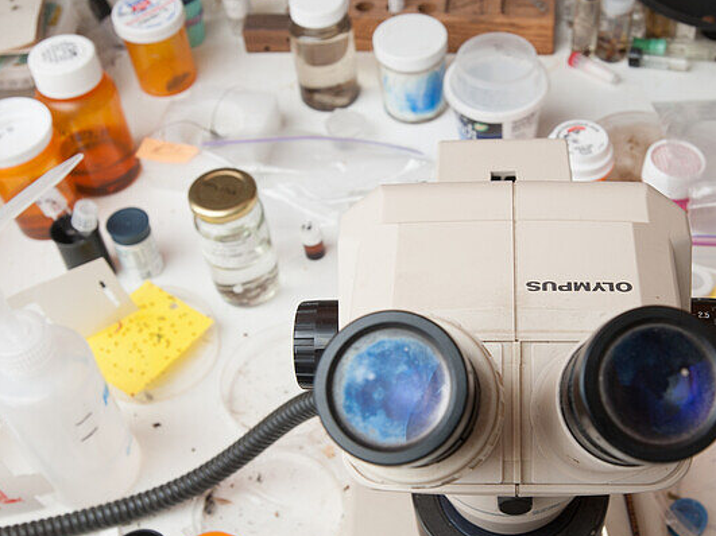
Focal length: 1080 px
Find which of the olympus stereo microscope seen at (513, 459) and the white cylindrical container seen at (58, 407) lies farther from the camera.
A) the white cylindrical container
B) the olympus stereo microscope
A
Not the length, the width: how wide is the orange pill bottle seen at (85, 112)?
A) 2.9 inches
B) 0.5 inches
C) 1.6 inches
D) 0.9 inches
C
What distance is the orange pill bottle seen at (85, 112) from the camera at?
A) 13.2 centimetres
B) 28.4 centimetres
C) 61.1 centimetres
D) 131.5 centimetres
C
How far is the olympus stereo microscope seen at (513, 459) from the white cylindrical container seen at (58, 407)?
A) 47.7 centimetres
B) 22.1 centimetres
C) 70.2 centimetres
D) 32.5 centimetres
B
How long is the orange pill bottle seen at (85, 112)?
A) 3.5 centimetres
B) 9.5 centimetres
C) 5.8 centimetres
B
